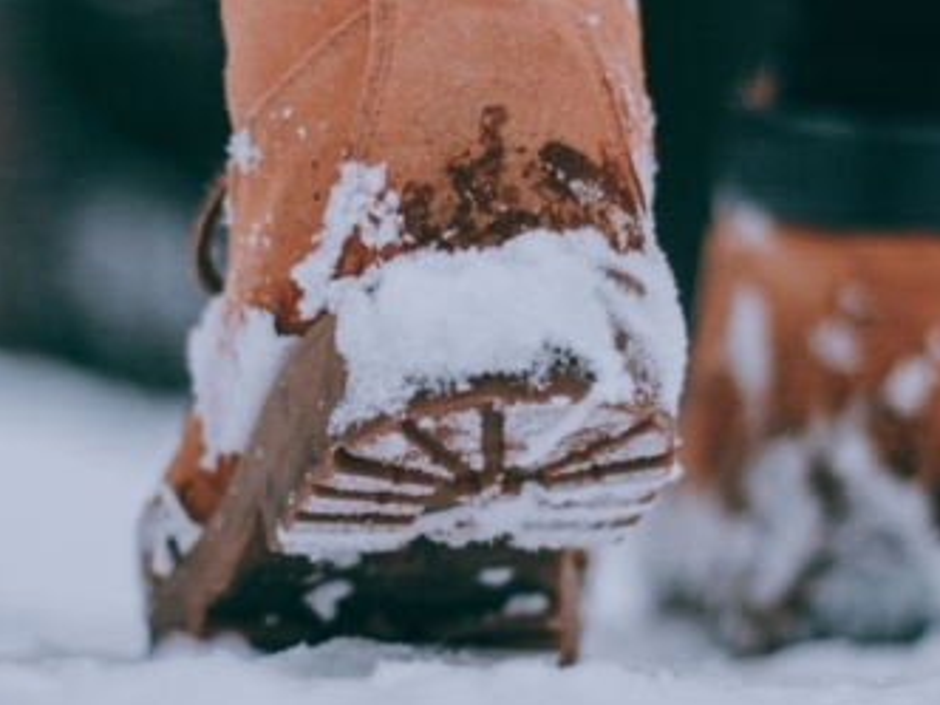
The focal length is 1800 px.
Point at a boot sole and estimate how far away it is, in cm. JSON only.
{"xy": [420, 513], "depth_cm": 41.1}
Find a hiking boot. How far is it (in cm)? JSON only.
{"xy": [862, 383], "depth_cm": 55.3}
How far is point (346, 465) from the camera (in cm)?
39.2
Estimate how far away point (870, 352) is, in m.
0.552
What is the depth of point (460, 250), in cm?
39.9
